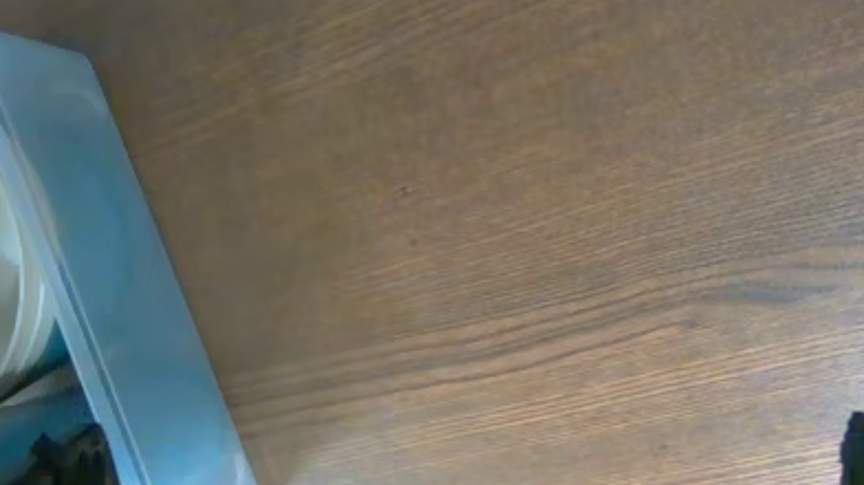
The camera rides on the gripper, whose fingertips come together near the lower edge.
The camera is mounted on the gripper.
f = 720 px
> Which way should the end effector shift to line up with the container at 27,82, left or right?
For the container at 27,82, it's left.
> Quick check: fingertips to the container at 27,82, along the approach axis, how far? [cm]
Approx. 27.7 cm.
